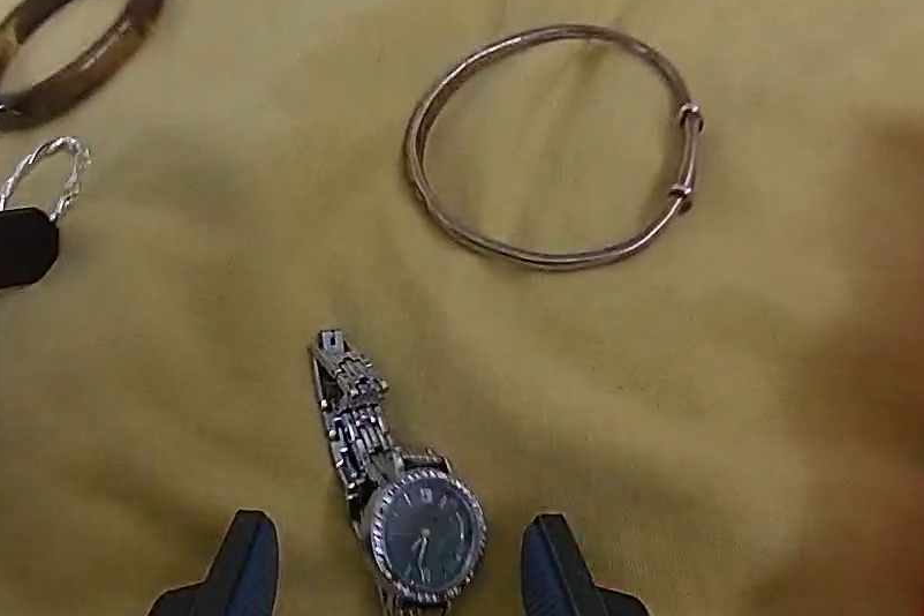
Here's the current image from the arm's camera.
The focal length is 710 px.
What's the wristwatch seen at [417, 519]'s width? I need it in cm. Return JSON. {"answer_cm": 1.9}
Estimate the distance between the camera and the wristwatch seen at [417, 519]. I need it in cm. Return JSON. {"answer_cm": 12.0}
